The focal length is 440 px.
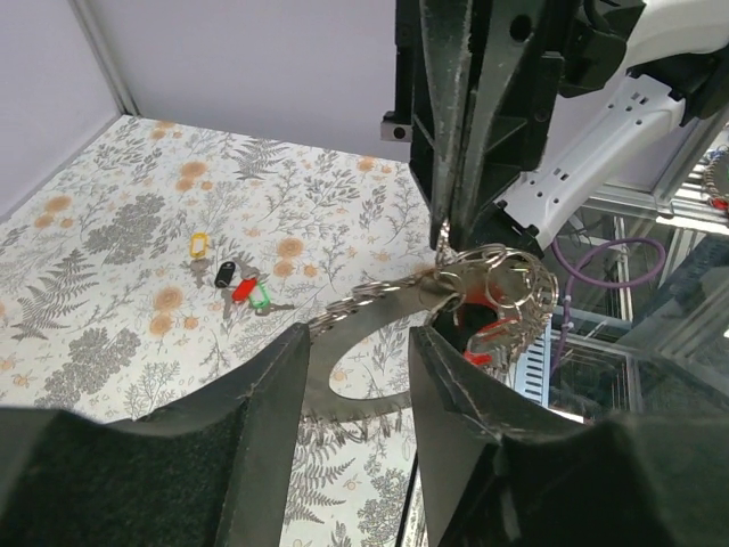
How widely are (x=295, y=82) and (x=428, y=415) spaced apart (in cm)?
79.5

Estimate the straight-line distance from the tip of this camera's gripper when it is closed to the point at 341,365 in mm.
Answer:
401

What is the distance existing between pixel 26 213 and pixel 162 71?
357mm

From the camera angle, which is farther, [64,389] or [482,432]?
[64,389]

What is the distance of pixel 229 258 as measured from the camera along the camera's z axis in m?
0.647

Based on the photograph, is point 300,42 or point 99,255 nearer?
point 99,255

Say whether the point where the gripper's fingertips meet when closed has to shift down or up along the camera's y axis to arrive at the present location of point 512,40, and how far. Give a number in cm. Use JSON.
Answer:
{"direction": "up", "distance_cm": 10.2}

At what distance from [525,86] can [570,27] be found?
31 mm

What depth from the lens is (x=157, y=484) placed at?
1.88 inches

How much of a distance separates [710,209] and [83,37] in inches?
44.28

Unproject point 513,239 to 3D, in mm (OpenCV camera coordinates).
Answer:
(155, -42, 470)

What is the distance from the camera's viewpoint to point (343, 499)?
17.58 inches

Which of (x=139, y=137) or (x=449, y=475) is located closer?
(x=449, y=475)

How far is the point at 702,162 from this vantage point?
30.47 inches

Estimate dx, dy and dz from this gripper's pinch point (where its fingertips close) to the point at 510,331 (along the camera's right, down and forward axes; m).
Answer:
(0.061, 0.002, 0.028)

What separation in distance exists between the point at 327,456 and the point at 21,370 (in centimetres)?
39.3

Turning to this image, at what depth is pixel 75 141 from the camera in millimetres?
821

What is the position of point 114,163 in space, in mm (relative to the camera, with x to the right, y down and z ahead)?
(-452, -207, 784)

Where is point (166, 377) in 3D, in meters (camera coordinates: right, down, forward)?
(-0.241, 0.118, 0.529)

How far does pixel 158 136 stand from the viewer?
32.93 inches

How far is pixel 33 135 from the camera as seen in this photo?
2.447ft

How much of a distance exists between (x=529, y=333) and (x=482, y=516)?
13.0 cm

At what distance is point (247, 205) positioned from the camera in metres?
0.715

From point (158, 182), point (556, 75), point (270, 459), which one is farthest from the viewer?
point (158, 182)

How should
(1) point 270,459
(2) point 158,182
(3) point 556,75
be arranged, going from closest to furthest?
(1) point 270,459 → (3) point 556,75 → (2) point 158,182

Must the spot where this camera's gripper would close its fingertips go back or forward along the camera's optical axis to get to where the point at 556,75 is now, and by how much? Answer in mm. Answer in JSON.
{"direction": "forward", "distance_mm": 32}

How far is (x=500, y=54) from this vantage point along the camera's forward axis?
0.153 m
